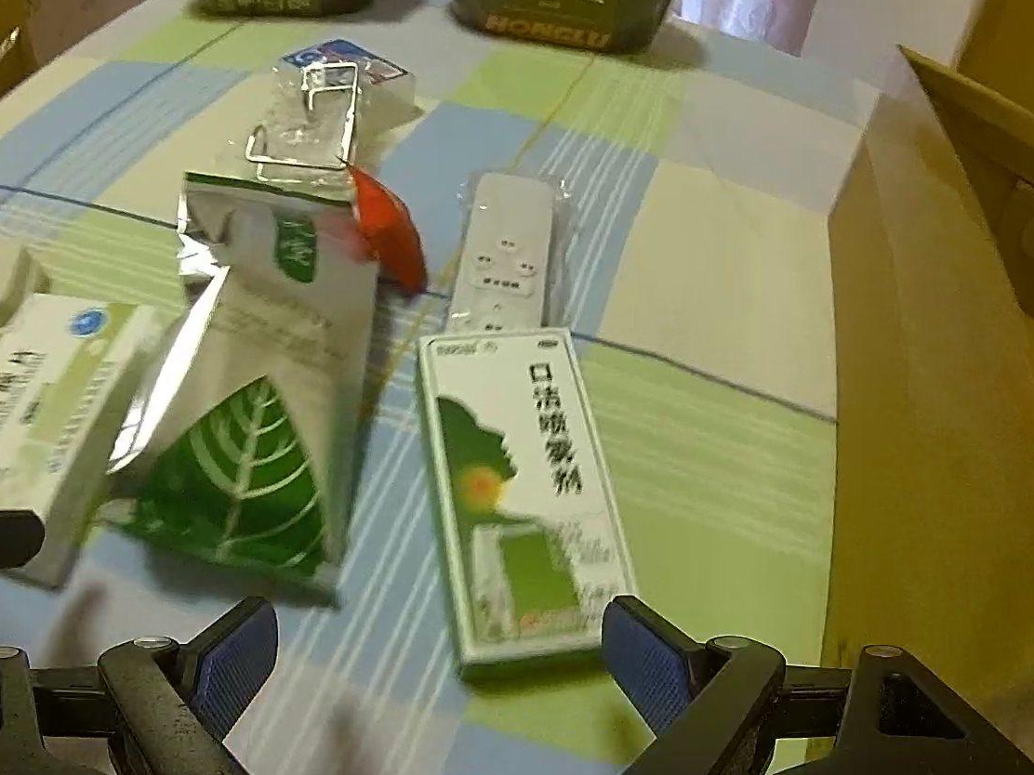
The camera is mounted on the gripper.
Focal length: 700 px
In the picture, is the tall green-and-white mouth-spray box near (x=524, y=500) further left or further right than the brown cardboard box near (x=1004, y=277)? Answer: left
is the tall green-and-white mouth-spray box near (x=524, y=500) narrow enough for a gripper opening of 32 mm? True or false? Answer: false
To get to the brown cardboard box near (x=1004, y=277), what vertical direction in the photo does the tall green-and-white mouth-spray box near (x=524, y=500) need to move in? Answer: up
